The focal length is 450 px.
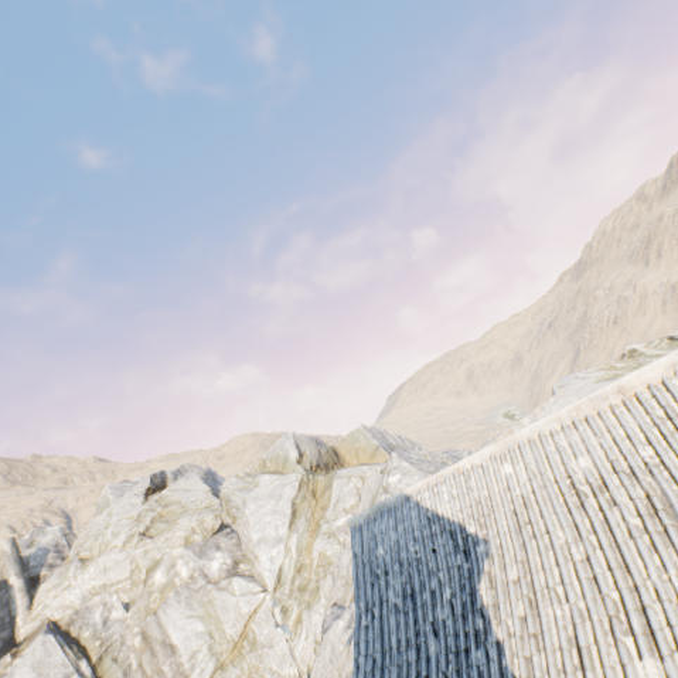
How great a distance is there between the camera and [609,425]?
633 centimetres

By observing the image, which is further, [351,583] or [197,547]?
[197,547]

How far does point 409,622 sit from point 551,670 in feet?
7.56

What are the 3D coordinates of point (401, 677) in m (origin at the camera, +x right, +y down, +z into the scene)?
(0.93, 4.96, 6.91)

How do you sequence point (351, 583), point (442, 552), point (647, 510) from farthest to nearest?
point (351, 583)
point (442, 552)
point (647, 510)

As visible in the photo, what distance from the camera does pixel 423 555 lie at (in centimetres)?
766

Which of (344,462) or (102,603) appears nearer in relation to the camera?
(102,603)

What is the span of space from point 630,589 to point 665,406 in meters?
2.27

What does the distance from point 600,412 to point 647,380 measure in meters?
0.76

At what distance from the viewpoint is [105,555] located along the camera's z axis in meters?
31.2

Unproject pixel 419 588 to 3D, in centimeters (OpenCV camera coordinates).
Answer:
(130, 397, 743)

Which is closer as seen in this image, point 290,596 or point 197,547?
point 290,596

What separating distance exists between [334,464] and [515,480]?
96.6 ft

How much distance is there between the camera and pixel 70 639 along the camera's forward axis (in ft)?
94.1

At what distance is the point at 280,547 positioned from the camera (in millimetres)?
28153

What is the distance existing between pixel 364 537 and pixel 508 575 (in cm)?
318

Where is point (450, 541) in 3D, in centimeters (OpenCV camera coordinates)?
(180, 323, 740)

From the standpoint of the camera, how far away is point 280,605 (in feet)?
85.0

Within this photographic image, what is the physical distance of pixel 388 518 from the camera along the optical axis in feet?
28.4

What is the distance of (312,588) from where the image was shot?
1042 inches

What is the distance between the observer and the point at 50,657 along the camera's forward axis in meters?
27.3

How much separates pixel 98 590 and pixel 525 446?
33170mm

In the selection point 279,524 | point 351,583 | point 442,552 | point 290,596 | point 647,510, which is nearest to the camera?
point 647,510
